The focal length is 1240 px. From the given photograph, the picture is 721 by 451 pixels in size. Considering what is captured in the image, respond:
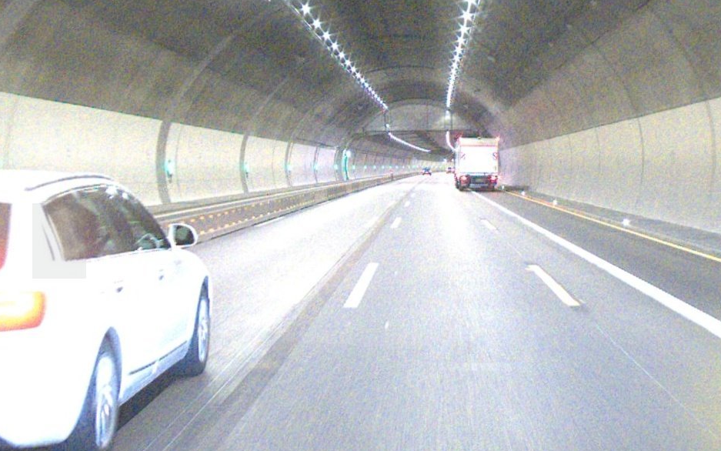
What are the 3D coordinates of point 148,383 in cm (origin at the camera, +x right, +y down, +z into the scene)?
(-127, 90, 768)

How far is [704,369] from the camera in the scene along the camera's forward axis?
9.72 metres

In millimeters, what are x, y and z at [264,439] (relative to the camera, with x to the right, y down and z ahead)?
(-538, 1151, 7172)

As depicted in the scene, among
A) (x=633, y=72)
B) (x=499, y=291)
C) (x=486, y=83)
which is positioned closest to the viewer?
(x=499, y=291)

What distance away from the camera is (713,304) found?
14.3 metres

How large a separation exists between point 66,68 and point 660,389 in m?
26.0

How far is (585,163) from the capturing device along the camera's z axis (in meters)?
54.0

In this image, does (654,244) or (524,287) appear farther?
(654,244)

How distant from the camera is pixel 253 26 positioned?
4731 centimetres

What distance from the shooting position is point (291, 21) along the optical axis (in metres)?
50.6

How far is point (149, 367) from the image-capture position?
7564 millimetres

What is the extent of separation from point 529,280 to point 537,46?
1273 inches

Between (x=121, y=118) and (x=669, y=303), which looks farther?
(x=121, y=118)

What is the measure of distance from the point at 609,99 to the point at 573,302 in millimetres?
29565

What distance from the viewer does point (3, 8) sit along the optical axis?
26.2 metres

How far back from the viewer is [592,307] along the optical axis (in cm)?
1410

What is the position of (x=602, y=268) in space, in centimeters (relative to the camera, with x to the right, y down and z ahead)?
(388, 65, 1975)

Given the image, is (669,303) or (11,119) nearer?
(669,303)

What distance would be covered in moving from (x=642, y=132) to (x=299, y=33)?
2022 cm

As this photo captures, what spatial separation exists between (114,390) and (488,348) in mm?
4799

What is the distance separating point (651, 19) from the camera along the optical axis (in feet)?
98.3

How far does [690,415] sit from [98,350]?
3788 mm

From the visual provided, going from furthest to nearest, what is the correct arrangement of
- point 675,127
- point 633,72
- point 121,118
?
point 121,118
point 633,72
point 675,127
